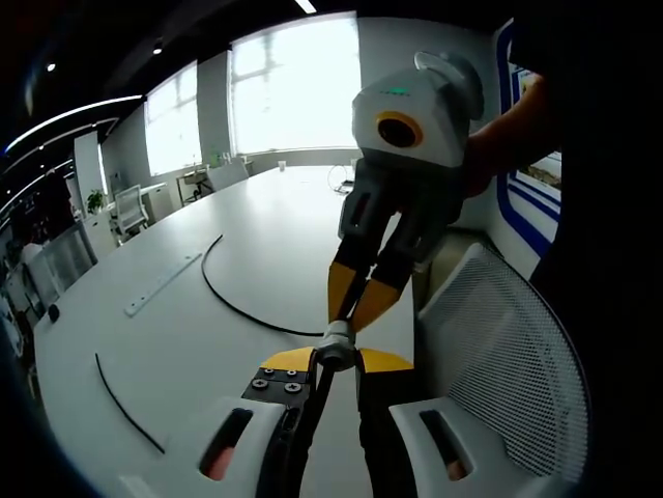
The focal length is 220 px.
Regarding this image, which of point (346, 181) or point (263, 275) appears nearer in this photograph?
point (263, 275)

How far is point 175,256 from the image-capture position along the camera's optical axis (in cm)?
54.7

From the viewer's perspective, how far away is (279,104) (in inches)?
86.35

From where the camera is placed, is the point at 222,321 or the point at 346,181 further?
the point at 346,181

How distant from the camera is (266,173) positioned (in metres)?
1.74

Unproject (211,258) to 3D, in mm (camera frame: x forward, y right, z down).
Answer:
(532, -337, 18)

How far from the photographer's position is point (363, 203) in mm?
159

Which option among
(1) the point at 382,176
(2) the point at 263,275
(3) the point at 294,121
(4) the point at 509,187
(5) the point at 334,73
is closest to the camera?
(1) the point at 382,176

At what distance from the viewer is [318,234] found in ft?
2.09

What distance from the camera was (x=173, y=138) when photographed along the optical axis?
2685 mm

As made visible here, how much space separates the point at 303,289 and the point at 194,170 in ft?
11.42

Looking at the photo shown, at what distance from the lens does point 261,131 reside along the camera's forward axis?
2416 mm

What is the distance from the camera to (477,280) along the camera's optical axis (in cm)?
24.5

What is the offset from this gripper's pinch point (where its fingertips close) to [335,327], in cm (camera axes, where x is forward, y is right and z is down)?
(1.6, -0.4, -1.2)

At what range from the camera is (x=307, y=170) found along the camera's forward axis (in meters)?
1.72

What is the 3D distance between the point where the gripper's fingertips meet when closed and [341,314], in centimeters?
3.8

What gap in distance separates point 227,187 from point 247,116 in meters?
1.63

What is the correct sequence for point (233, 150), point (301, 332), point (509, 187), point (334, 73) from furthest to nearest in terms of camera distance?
point (233, 150), point (334, 73), point (509, 187), point (301, 332)

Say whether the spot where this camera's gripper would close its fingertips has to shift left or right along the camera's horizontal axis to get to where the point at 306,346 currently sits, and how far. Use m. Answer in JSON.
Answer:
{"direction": "left", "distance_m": 0.047}

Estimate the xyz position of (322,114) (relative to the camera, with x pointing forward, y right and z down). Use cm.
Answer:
(216.7, -14.6, -157.6)

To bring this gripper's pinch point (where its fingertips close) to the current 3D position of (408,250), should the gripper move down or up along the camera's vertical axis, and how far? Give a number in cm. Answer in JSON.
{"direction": "up", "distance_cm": 6.0}

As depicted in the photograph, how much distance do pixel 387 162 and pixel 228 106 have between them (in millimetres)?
3220

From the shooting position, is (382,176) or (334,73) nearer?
(382,176)

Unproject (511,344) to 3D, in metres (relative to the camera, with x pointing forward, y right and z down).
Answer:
(0.160, 0.185, 0.098)

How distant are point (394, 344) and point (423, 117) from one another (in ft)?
0.98

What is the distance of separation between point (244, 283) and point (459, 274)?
0.41 m

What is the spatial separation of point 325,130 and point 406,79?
8.320 feet
